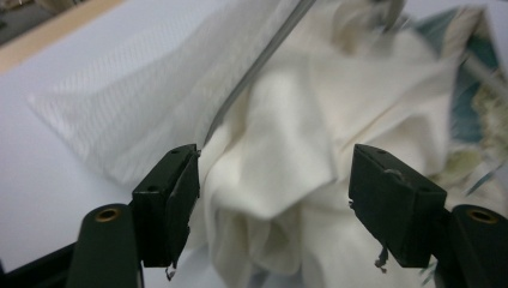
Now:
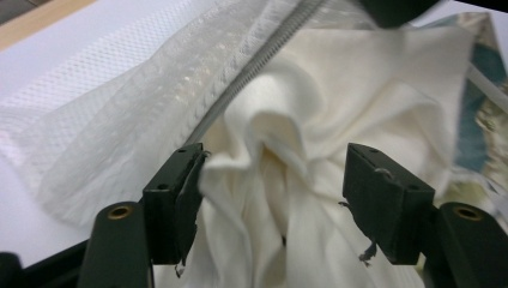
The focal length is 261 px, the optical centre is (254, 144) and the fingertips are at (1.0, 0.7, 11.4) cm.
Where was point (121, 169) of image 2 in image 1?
[159, 140]
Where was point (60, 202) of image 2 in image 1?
[106, 163]
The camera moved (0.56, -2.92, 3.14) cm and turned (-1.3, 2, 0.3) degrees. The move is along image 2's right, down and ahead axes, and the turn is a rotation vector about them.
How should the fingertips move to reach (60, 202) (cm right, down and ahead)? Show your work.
In image 1: (106, 163)
Lens distortion: small
With the camera's turn undone = (106, 163) rotated by (1.3, -2, -0.3) degrees = (94, 158)
Parallax in y = 158 - 202 = -44 px
Pixels from centre = 158 - 144 = 14 px
Depth = (focal length * move down - pixels from centre * move ahead) / parallax = (261 * (-2.92) - 14 * 3.14) / (-44) = (-762.12 - 43.96) / (-44) = -806.08 / (-44) = 18.3 cm
Right of the camera = (x - centre x) * depth / focal length = (60 - 254) * 18.3 / 261 = -13.6 cm
Down from the camera = (y - centre y) * depth / focal length = (202 - 144) * 18.3 / 261 = 4.1 cm
From the fingertips = (right, down, depth) - fingertips = (-13.6, 4.1, 18.3) - (1.0, 0.7, 11.4) = (-14.6, 3.4, 6.9) cm
Would closing now pinch that exact spot? no
